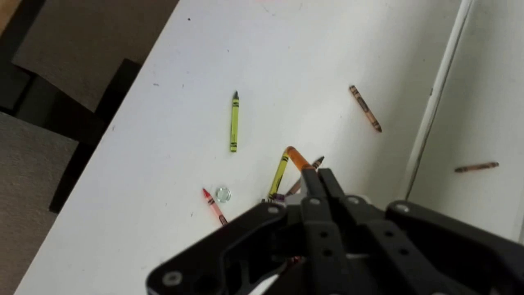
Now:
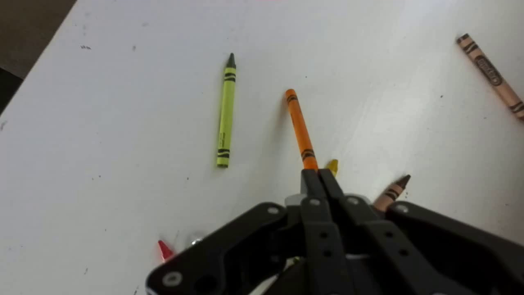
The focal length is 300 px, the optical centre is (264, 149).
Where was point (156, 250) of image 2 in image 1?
[201, 194]
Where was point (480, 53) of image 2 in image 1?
[359, 95]
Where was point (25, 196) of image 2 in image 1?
[128, 166]
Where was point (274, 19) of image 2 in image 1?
[258, 73]
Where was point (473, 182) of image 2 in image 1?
[353, 159]
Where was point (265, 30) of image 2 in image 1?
[254, 79]
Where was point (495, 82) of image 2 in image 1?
[366, 110]
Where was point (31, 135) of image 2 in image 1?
[128, 133]
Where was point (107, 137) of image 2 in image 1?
[171, 135]
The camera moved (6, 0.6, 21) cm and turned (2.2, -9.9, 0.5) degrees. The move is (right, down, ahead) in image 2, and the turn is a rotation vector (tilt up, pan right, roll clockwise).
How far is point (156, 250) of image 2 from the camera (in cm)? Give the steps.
Match in image 1: (201, 194)
Lens distortion: small
Without the rotation = (201, 194) rotated by (-2.2, 9.9, -0.5) degrees = (254, 205)
Parallax in x = 254 - 156 = 98 px
Pixels from centre = 254 - 264 = -10 px
Depth = (focal length * move right - pixels from centre * move ahead) / parallax = (300 * 6 - (-10) * 21) / 98 = (1800 - (-210)) / 98 = 2010 / 98 = 20.5 cm
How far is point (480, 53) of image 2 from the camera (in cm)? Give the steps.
Match in image 1: (359, 95)
Lens distortion: small
Without the rotation = (359, 95) rotated by (-2.2, 9.9, -0.5) degrees = (419, 102)
Parallax in x = 419 - 480 = -61 px
Pixels from centre = 419 - 264 = 155 px
Depth = (focal length * move right - pixels from centre * move ahead) / parallax = (300 * 6 - 155 * 21) / (-61) = (1800 - 3255) / (-61) = -1455 / (-61) = 23.9 cm
